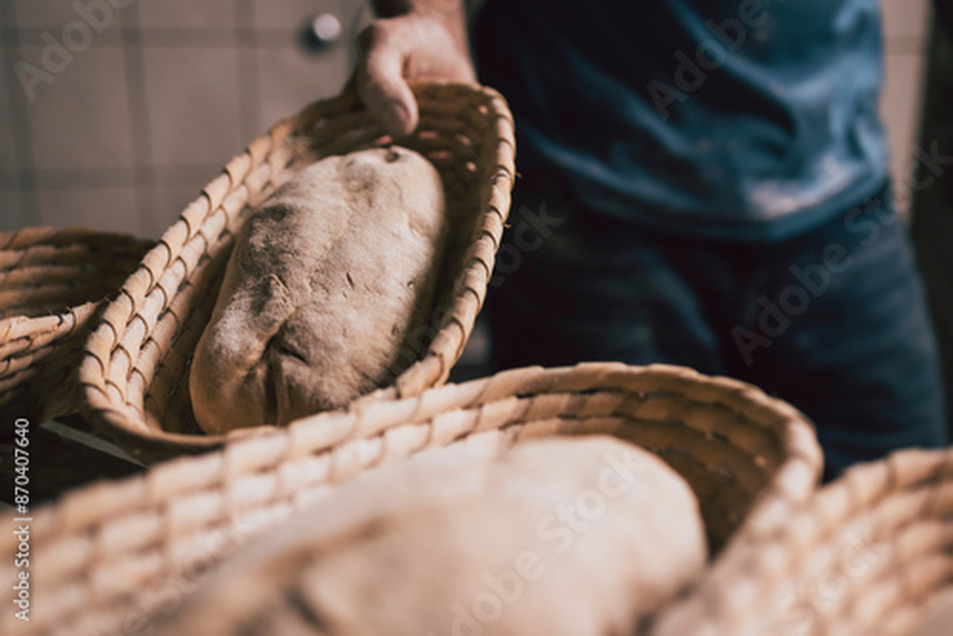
Looking through the camera, the wicker basket @ (206, 240) is about 33.1 inches away.
Taking depth into account, the point at (4, 400) and the floured dough loaf @ (323, 292) are 8.3 inches apart.
Checking the point at (189, 520) against the point at (567, 397), the one with less depth is the point at (189, 520).
The point at (563, 141) lies at roughly 41.5 inches from the camera.
The 3D distance between the wicker basket @ (206, 240) and the point at (563, 141) comes to 13.8 inches.
The picture puts the floured dough loaf @ (323, 292) at a depth of 31.0 inches.
Measured in 3D, the distance from the point at (189, 520) to the point at (567, 397) is 8.9 inches.
